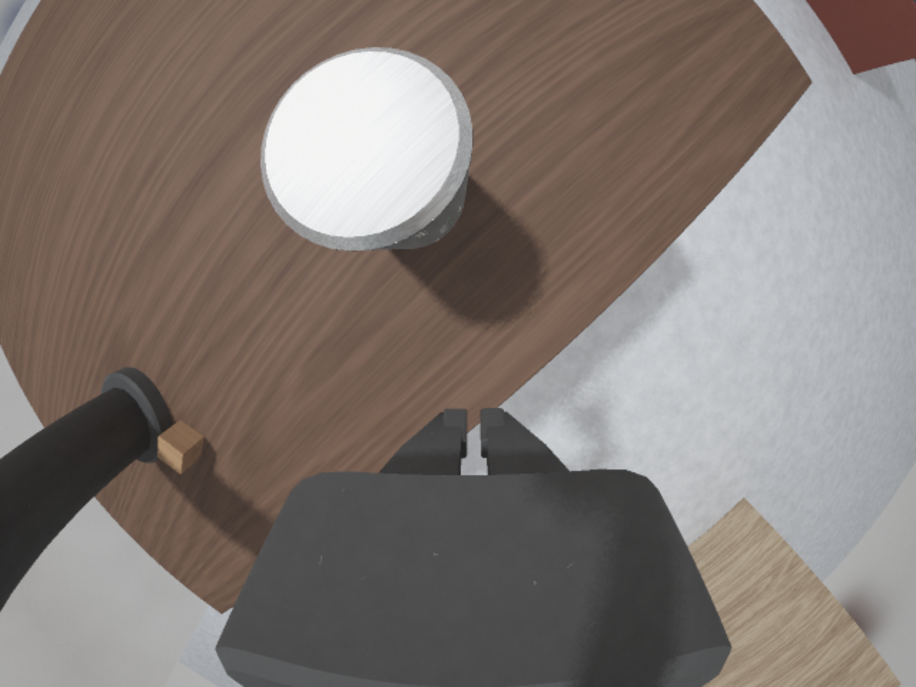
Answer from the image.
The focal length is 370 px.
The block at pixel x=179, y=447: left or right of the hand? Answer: left
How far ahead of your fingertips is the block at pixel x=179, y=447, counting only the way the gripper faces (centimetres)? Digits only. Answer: 5.0
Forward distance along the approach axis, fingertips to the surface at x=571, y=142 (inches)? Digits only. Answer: 4.5
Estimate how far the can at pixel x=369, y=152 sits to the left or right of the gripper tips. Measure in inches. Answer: left 1.2
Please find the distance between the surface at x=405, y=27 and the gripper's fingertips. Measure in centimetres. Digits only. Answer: 24.1
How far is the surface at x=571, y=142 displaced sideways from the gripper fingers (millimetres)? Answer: right 61
